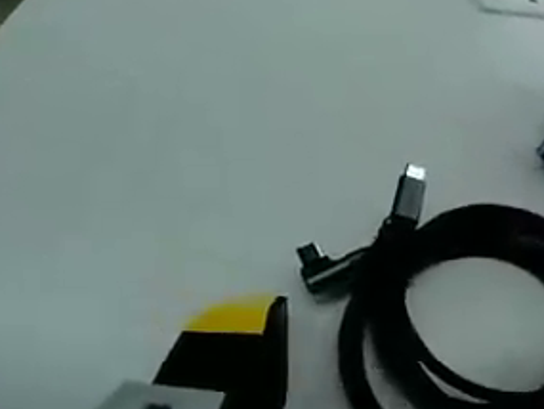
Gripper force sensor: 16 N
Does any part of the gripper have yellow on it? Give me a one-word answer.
Yes
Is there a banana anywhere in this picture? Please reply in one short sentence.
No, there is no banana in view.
Distance of the spot at pixel 96,96 from the lens? Answer in inches. Just the number.
8.9
Compare the depth of the white table at 243,79 and the spot at pixel 178,253. Which is farther?
white table at 243,79
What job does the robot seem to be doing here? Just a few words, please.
Reaching for a coiled cable
Estimate the distance between the camera and the spot at pixel 403,138. Answer in inches. Just the number.
7.4
When you look at this photo, can you tell me which of the two, the spot at pixel 350,182 or the spot at pixel 245,12, is positioned farther away from the camera that took it?
spot at pixel 245,12
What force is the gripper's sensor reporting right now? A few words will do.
16 N
